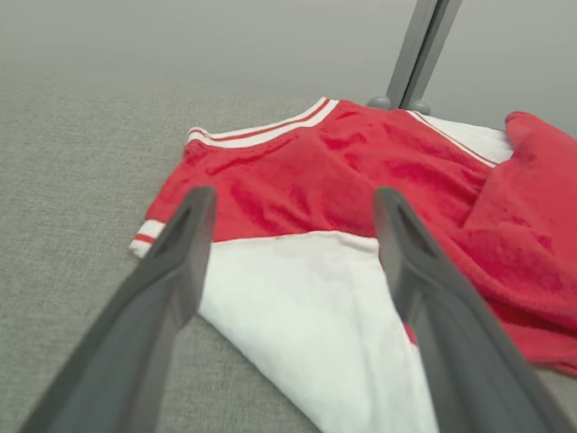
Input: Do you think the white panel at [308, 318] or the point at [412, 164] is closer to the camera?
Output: The white panel at [308, 318], I think.
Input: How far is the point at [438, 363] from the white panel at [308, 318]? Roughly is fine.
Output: Straight line: 0.12 meters.
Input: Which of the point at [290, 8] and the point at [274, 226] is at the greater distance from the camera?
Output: That's the point at [290, 8].
